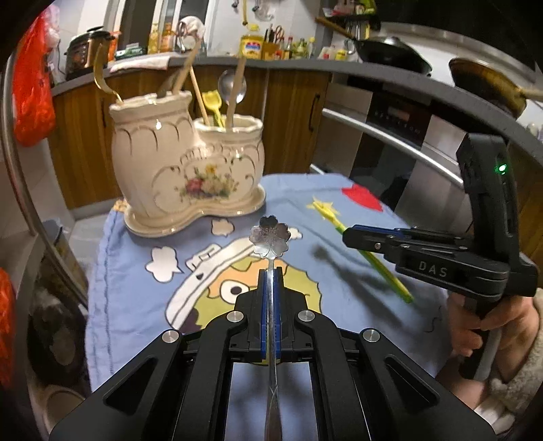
closer one (the point at (376, 66), the flower-shaped bowl located at (270, 236)) ... the flower-shaped bowl located at (270, 236)
the flower-shaped bowl located at (270, 236) distance from the point at (376, 66) ... 0.56 m
the point at (208, 366) range from camera ... 0.05 m
the point at (420, 252)/the point at (307, 245) closer to camera ... the point at (420, 252)
farther object (the point at (364, 272) | the point at (100, 282)) ... the point at (364, 272)
distance from camera to the point at (139, 303) ... 0.15 m
